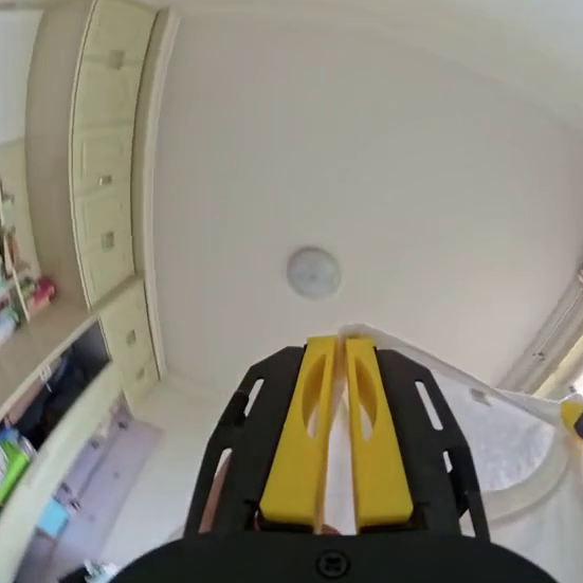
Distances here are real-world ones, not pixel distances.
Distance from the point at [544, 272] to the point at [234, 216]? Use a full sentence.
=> The point at [234, 216] and the point at [544, 272] are 2.62 m apart.
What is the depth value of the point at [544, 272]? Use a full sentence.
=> Relative to the camera, the point at [544, 272] sits at a depth of 1.87 m.
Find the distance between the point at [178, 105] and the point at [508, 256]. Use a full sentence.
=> As the crow flies, the point at [178, 105] to the point at [508, 256] is 2.95 m.
